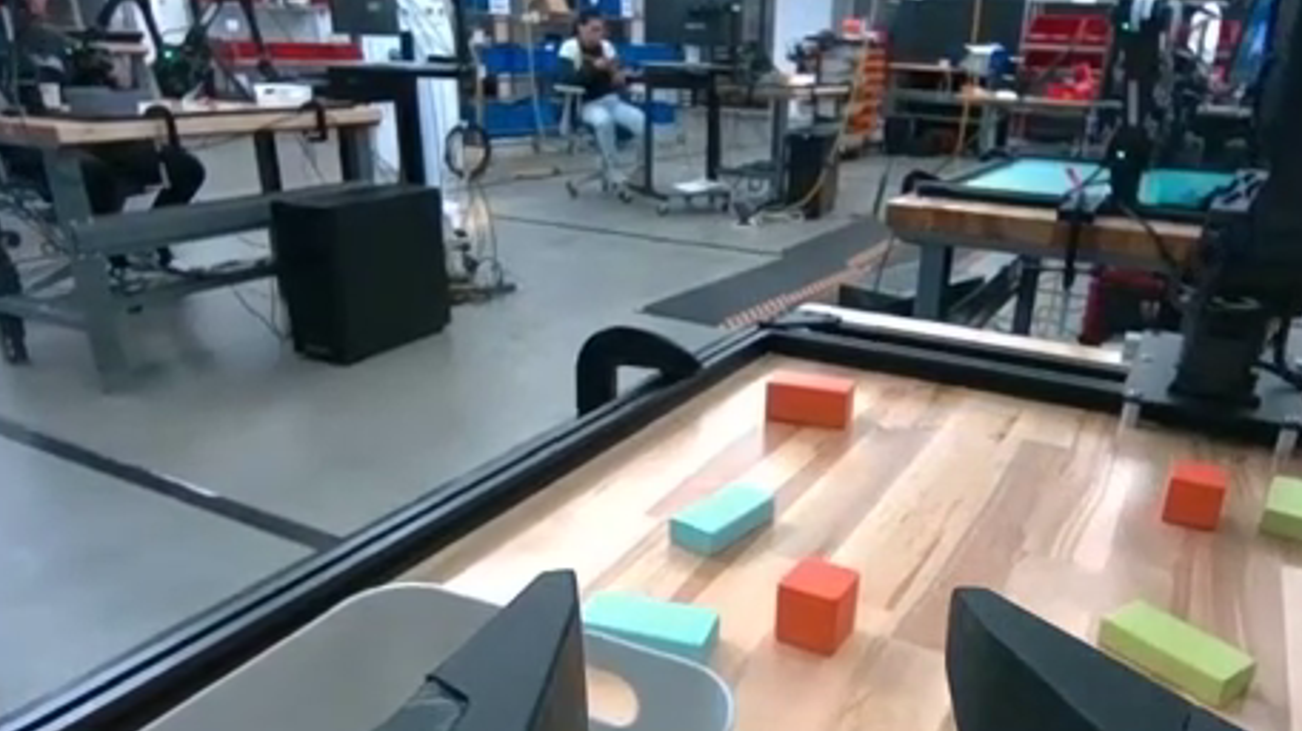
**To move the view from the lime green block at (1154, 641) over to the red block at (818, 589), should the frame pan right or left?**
Left

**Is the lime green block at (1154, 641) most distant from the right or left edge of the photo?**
Left

